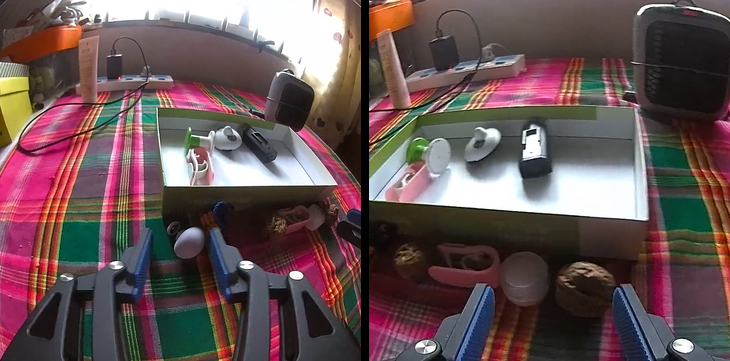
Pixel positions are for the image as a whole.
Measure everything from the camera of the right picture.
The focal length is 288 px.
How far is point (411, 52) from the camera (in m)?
0.600
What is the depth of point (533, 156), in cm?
22.6
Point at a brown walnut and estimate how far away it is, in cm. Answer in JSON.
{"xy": [410, 260], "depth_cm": 16.1}
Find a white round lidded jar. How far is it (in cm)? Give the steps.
Position in the image: (526, 277)
Edge pixels: (521, 251), (526, 306)
Size in the image = sqrt((526 - 521)^2 + (306 - 251)^2) = 55 px
Real size ≈ 3.1 cm
Depth = focal length * real size / size in the image = 288 * 3.1 / 55 = 16.2 cm
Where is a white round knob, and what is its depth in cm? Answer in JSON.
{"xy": [483, 144], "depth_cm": 25.0}
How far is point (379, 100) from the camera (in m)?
0.515
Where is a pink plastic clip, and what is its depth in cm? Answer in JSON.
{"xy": [410, 186], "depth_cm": 22.6}
